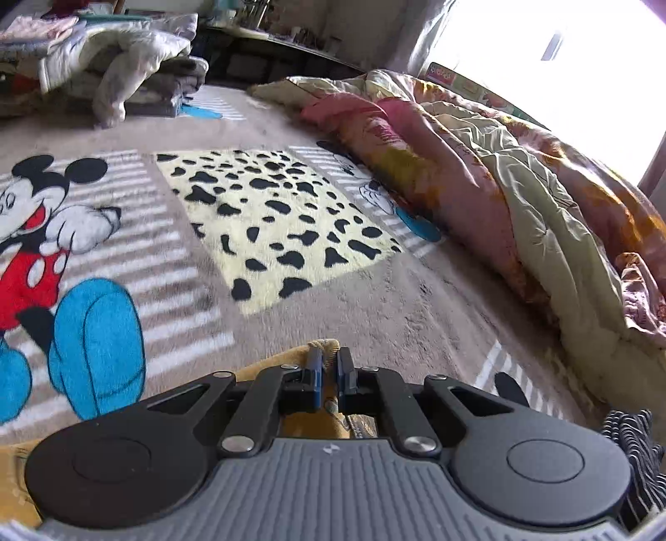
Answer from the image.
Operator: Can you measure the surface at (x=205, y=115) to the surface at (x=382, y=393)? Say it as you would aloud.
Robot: Sixty-five centimetres.
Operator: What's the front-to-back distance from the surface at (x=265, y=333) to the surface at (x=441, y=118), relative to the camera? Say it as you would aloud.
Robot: Forty-two centimetres.
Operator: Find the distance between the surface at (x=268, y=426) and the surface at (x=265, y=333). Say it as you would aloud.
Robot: Seventeen centimetres.
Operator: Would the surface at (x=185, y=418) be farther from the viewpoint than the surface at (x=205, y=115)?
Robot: No.
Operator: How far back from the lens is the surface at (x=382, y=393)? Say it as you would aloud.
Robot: Eight centimetres.
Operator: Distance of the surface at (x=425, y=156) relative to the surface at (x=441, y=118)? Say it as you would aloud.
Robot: Nineteen centimetres.
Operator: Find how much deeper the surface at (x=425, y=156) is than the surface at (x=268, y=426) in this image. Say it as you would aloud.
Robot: Fifty centimetres.
